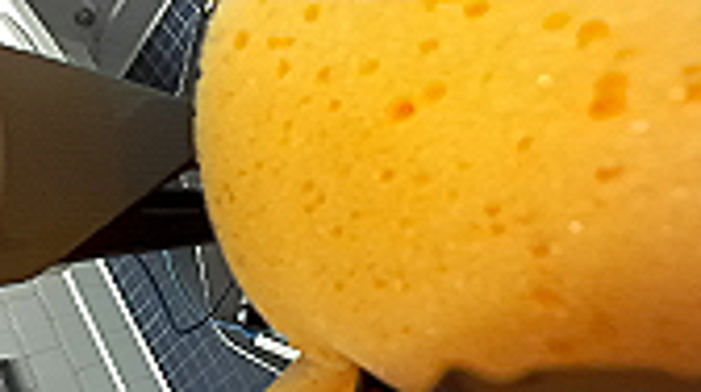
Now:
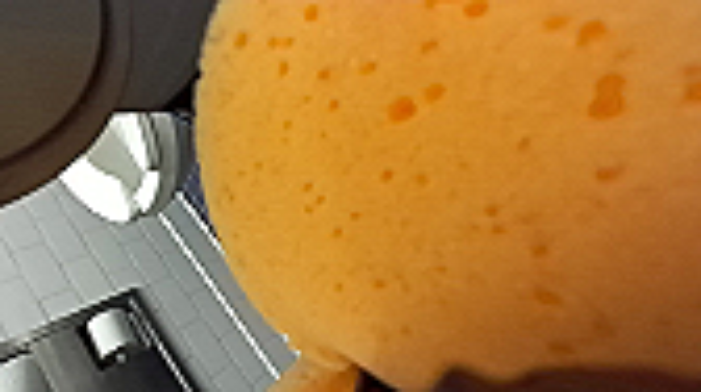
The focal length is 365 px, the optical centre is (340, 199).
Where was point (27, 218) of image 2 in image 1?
out of view
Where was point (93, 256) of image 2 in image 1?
out of view
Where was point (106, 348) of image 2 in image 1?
out of view
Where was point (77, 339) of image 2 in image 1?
out of view
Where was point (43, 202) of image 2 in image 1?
out of view
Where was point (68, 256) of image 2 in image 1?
out of view
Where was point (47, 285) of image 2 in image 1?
out of view
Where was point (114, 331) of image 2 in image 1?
out of view
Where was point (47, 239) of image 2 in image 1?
out of view
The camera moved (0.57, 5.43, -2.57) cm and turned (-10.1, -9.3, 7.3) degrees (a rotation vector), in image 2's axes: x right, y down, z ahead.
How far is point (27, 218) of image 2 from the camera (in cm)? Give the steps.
Same point in image 1: out of view, so can't triangulate
Depth by eye ≈ 101.8 cm
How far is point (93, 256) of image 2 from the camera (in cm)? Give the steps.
Same point in image 1: out of view, so can't triangulate
Depth by eye ≈ 105.9 cm
